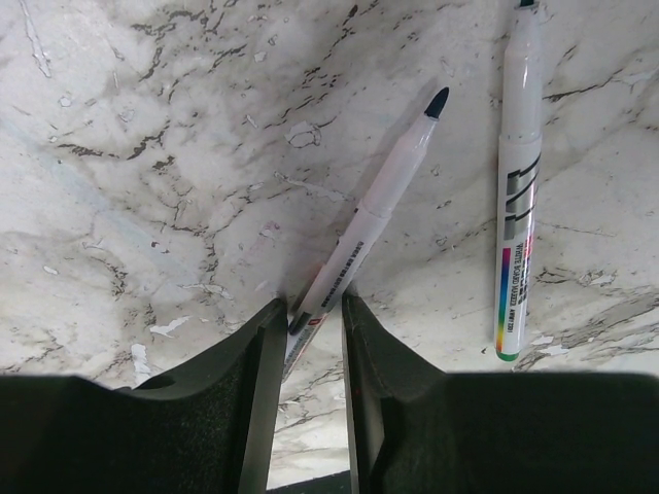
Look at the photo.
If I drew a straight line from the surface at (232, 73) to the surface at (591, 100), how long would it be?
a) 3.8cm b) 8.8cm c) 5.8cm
b
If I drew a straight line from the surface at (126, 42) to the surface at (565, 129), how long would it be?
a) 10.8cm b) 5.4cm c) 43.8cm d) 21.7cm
a
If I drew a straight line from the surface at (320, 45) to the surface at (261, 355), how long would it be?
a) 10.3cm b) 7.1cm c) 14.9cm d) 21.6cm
b
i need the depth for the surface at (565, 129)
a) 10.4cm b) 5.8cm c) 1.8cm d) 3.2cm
a
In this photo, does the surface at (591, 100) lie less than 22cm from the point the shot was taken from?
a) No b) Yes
b
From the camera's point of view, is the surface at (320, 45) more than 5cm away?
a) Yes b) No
a
